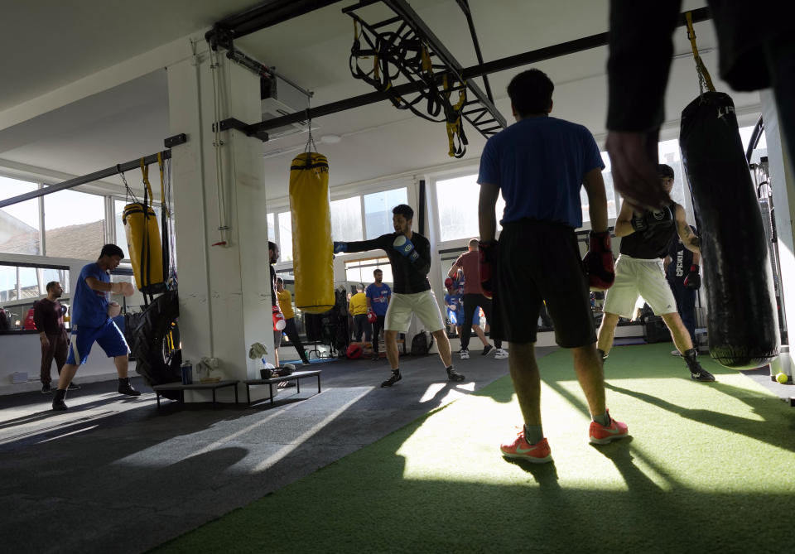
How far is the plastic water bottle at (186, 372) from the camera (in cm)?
513.7
